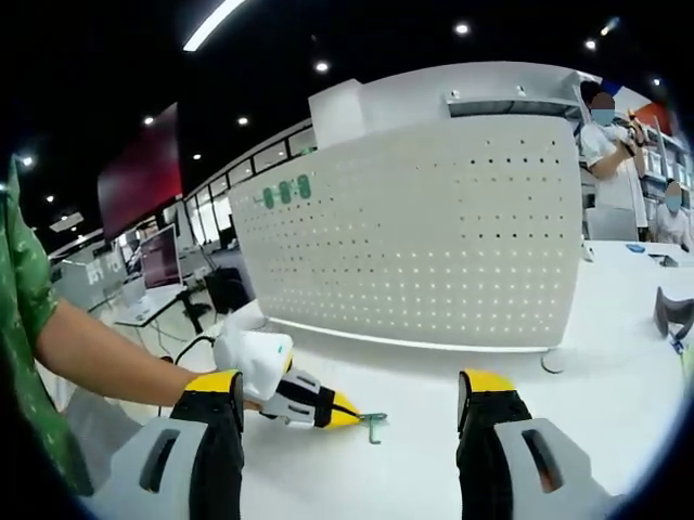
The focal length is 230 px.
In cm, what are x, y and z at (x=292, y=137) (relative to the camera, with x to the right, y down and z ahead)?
(-107.4, -241.1, 361.3)

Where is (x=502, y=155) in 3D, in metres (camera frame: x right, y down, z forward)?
(0.198, -0.148, 0.224)

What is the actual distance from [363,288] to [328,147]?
25.3 cm

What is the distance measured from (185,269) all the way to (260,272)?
4.665m

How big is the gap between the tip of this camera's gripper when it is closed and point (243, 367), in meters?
0.125

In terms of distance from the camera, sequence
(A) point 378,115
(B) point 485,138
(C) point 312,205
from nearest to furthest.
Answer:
(B) point 485,138
(C) point 312,205
(A) point 378,115

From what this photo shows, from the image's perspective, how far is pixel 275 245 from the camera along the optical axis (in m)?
0.483

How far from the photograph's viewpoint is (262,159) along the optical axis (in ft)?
13.450

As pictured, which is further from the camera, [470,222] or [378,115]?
[378,115]

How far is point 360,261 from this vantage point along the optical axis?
39.4 cm

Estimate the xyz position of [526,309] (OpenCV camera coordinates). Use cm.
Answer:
(27.2, 6.4, 27.5)

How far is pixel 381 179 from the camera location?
0.322 meters

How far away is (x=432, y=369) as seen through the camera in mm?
332

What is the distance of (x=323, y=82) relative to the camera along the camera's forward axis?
2536 mm

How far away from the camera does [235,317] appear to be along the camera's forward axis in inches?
26.05

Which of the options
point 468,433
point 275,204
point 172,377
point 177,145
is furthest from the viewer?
point 177,145

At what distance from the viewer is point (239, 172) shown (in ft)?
14.600

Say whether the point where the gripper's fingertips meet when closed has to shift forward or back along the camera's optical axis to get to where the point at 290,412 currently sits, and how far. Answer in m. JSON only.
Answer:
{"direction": "forward", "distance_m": 0.087}

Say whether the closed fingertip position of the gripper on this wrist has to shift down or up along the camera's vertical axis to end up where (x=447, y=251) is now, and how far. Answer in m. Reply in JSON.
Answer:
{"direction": "up", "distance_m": 0.079}

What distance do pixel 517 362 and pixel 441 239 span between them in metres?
0.245

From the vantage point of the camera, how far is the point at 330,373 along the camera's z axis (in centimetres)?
37.4

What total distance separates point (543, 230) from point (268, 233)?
0.516 m

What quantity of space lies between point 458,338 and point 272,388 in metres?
0.307

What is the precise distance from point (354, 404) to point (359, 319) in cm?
17.8

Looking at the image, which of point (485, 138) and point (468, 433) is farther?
point (485, 138)

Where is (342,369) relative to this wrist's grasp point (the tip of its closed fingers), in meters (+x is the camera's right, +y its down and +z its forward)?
(-0.027, 0.125, 0.252)

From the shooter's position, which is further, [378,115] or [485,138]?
[378,115]
